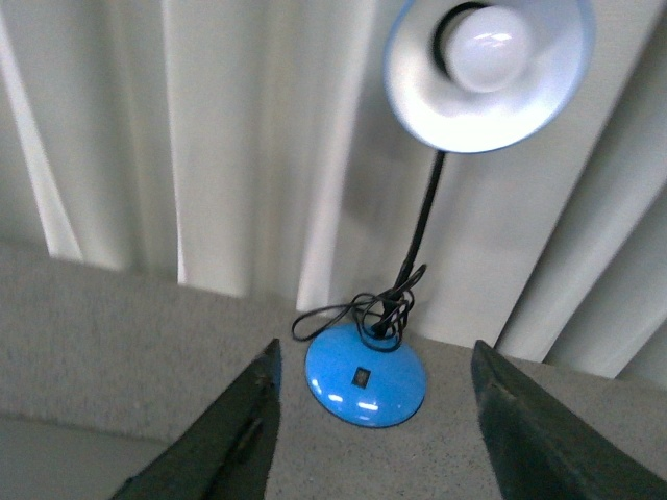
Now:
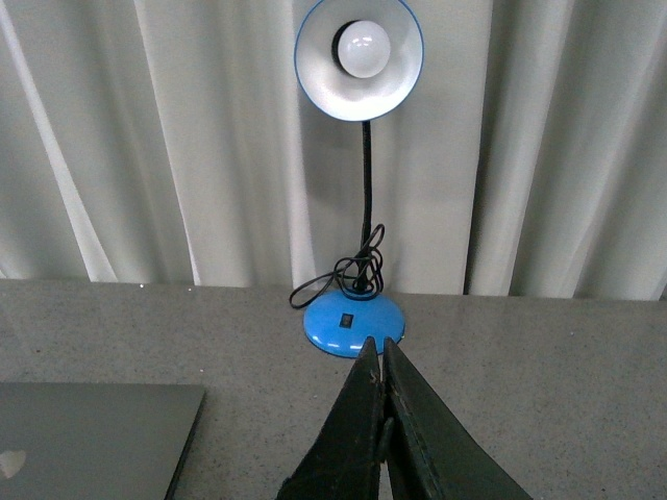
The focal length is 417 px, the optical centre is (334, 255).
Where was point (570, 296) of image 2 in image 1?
[612, 377]
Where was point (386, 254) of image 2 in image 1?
[417, 294]
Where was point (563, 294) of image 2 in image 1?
[605, 373]
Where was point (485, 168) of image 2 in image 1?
[563, 219]
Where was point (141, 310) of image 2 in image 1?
[106, 309]
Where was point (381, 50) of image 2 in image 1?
[517, 58]
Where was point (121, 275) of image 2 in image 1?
[88, 255]
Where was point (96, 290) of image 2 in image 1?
[54, 269]
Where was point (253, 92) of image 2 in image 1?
[297, 64]
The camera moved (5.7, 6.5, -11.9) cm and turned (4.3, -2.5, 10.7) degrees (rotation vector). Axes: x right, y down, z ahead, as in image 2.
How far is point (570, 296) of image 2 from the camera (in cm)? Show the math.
Same point in image 1: (612, 377)
Lens distortion: small
With the camera's turn undone = (612, 377) rotated by (-4.3, 2.5, -10.7) degrees = (667, 357)
Disparity in x = 667 - 570 = 97 px
Pixels from centre = 667 - 334 = 333 px
Depth = (focal length × move right - pixels from centre × move ahead) / disparity = (417 × 5.7 - 333 × (-11.9)) / 97 = (2376.9 - (-3962.7)) / 97 = 6339.6 / 97 = 65.4 cm
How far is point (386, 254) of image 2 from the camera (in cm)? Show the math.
Same point in image 1: (417, 294)
Lens distortion: small
With the camera's turn undone = (417, 294) rotated by (-4.3, 2.5, -10.7) degrees = (446, 308)
Disparity in x = 446 - 386 = 60 px
Pixels from centre = 446 - 334 = 112 px
Depth = (focal length × move right - pixels from centre × move ahead) / disparity = (417 × 5.7 - 112 × (-11.9)) / 60 = (2376.9 - (-1332.8)) / 60 = 3709.7 / 60 = 61.8 cm
